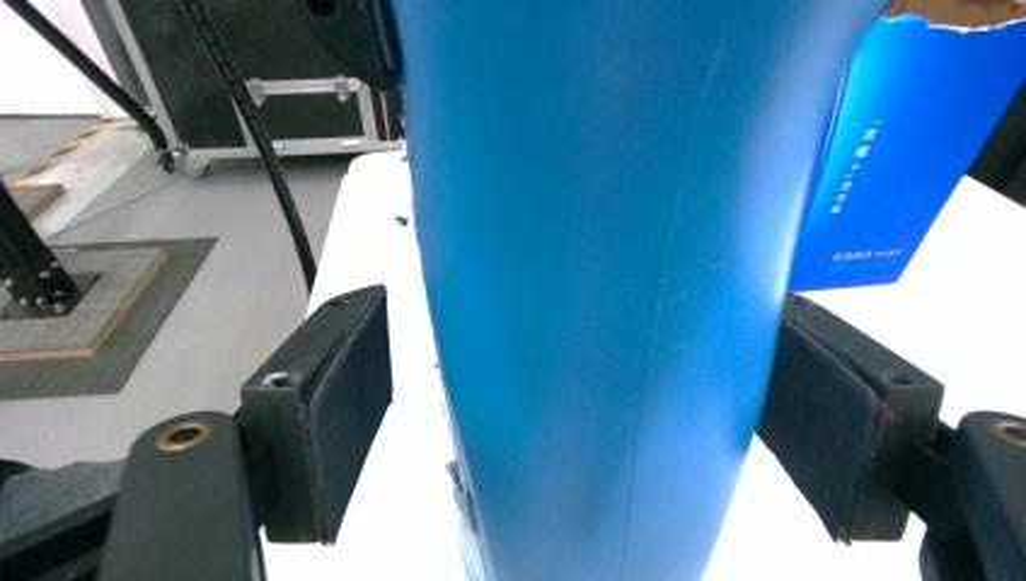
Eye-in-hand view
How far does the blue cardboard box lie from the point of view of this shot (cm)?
26.0
